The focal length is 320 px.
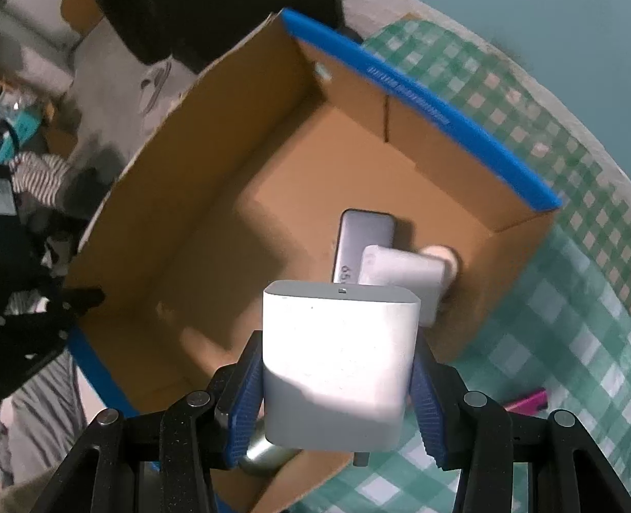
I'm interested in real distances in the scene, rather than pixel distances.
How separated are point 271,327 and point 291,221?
188mm

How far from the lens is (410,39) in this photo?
598 mm

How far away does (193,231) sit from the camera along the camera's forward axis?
29.0 centimetres

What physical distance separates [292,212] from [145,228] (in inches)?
5.04

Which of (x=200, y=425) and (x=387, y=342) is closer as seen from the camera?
(x=200, y=425)

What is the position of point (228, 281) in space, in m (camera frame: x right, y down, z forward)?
(-0.079, 0.022, 0.279)

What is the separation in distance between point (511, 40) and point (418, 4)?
0.847ft

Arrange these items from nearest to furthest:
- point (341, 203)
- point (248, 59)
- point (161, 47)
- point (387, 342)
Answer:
point (387, 342)
point (248, 59)
point (341, 203)
point (161, 47)

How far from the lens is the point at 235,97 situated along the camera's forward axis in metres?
0.21

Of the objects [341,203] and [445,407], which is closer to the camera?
[445,407]

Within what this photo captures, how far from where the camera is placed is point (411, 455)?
23.6 cm

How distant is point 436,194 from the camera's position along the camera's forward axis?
0.825 ft

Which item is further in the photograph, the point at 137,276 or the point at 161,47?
the point at 161,47

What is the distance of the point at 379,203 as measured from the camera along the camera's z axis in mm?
260

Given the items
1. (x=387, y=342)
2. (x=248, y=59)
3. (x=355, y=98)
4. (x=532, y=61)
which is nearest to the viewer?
(x=387, y=342)

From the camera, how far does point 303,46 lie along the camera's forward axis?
7.94 inches

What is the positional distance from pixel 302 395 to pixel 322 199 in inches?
7.85

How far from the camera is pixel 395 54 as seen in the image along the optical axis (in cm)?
60.9

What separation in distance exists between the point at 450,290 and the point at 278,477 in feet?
0.69

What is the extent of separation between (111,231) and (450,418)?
0.24 metres

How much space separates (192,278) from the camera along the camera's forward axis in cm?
28.7

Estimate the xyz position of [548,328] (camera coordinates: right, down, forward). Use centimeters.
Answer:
(20.8, 6.5, 22.2)

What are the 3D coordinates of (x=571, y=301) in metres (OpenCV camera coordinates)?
(0.234, 0.042, 0.219)
